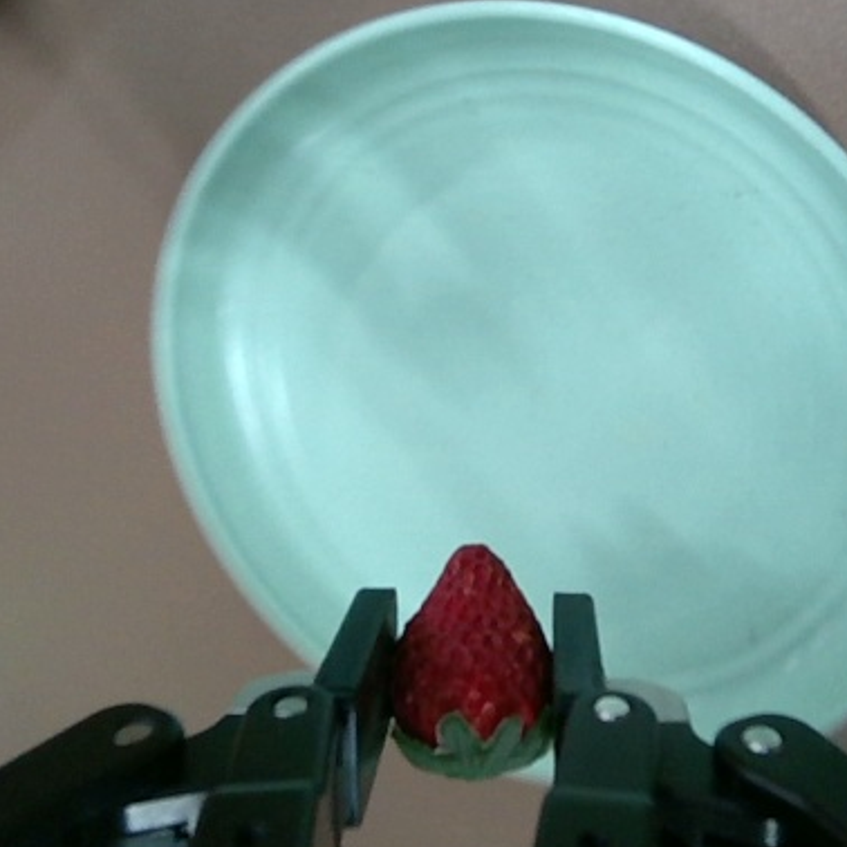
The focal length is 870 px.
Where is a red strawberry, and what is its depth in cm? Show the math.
Pixel: (471, 655)
Edges: (473, 545), (473, 778)
Apparent size = 778 - 545 = 233 px
True size ~ 3.9 cm
Distance = focal length * true size / apparent size = 870 * 3.9 / 233 = 14.6 cm
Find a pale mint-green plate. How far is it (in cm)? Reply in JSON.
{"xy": [563, 314], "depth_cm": 21.4}
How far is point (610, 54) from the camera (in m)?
0.181
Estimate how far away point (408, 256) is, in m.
0.221
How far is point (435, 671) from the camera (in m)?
0.137
